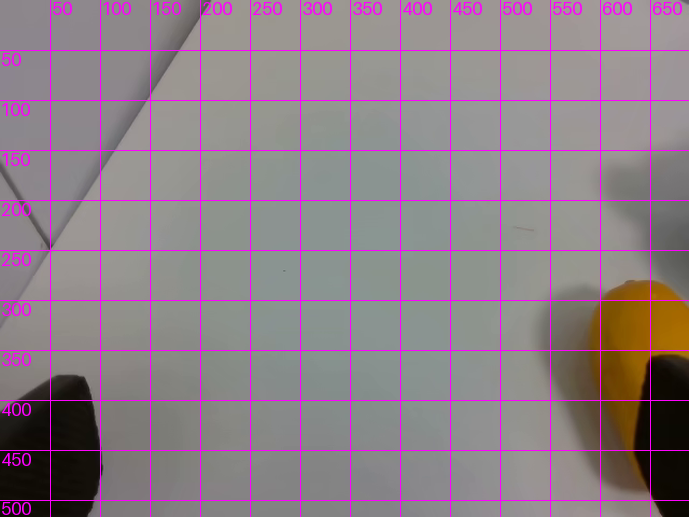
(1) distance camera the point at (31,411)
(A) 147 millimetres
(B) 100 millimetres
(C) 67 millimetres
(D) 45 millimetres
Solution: B
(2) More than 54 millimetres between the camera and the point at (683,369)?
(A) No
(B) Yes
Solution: B
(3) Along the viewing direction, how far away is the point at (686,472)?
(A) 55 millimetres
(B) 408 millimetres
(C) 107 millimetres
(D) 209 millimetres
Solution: C
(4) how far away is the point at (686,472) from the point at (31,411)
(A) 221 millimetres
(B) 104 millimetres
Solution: B
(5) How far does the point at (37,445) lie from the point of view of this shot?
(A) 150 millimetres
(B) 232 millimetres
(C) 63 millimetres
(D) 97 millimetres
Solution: D
